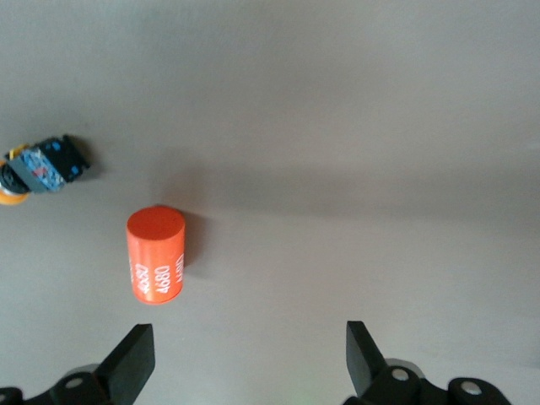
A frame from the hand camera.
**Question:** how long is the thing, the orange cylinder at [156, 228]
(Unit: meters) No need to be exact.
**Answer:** 0.09 meters

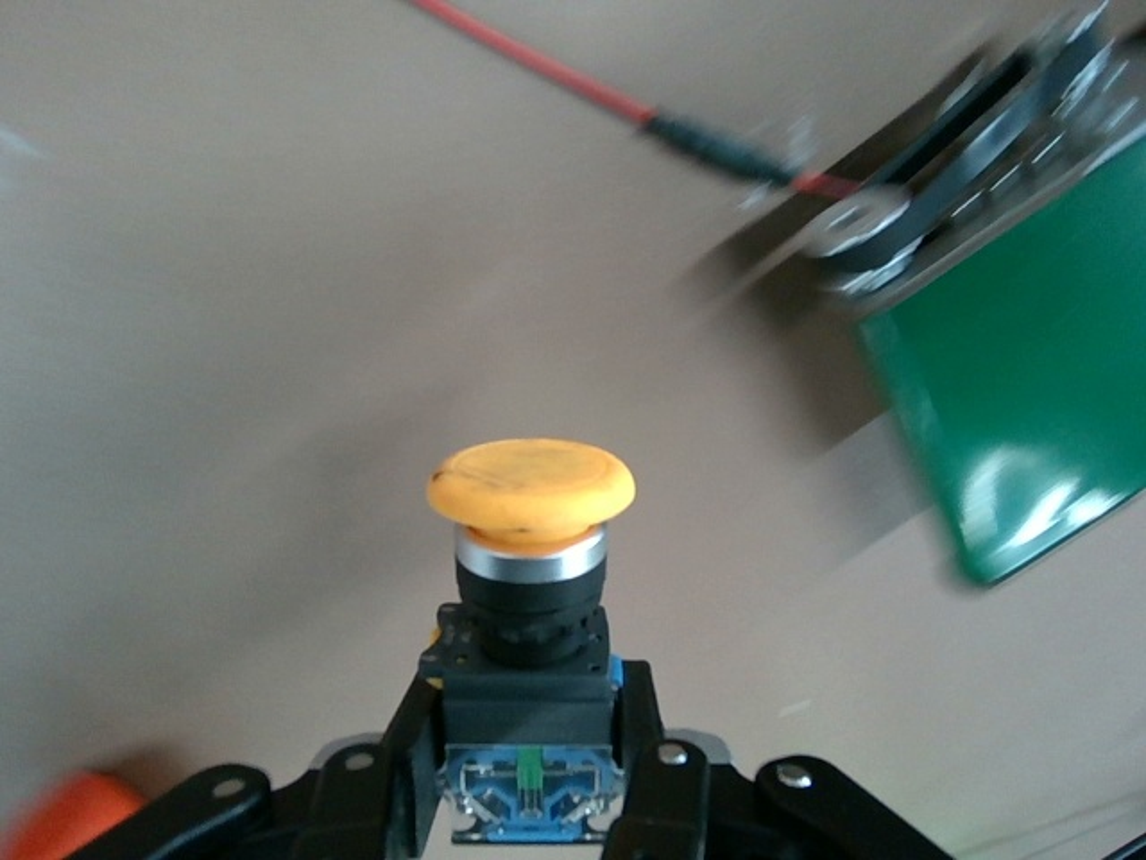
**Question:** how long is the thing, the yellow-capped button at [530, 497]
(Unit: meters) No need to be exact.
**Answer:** 0.04 meters

